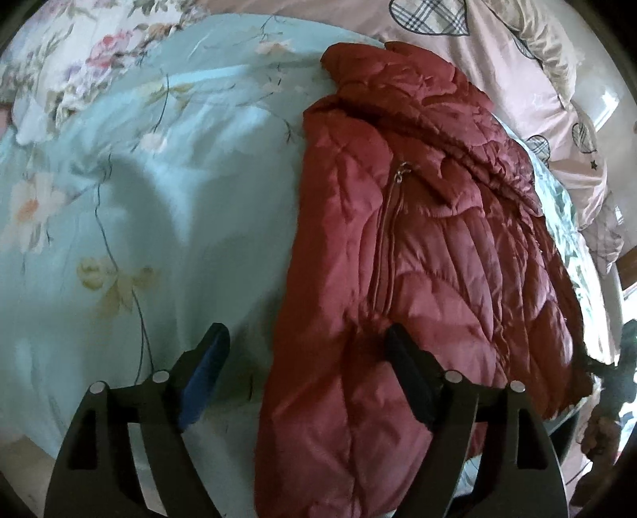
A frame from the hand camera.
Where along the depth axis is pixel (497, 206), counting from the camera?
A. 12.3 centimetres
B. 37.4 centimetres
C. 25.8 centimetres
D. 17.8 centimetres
C

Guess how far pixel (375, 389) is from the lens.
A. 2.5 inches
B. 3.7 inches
B

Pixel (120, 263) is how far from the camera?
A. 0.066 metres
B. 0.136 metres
B

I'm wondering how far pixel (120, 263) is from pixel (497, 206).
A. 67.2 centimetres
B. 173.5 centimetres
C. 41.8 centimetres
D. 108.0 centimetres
C

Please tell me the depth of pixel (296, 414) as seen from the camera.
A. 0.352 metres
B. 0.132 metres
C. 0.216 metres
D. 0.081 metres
D

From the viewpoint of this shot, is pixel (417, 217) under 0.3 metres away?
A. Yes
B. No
A

